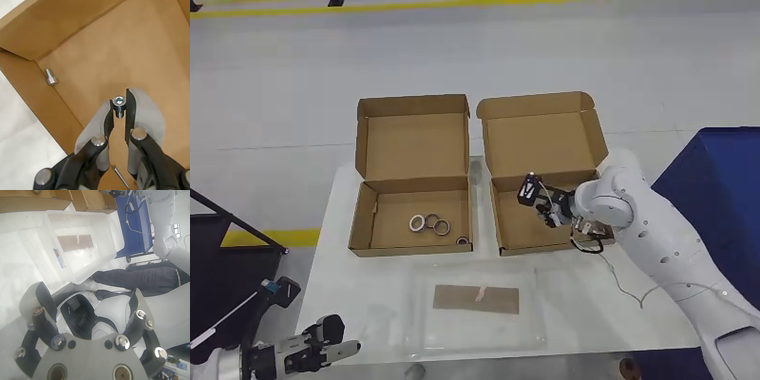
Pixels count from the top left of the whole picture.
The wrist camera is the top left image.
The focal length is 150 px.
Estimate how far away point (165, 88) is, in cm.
21.2
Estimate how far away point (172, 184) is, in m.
0.063
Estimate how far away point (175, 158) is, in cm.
23.9
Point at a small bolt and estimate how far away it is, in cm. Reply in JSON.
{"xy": [119, 111], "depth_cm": 12.2}
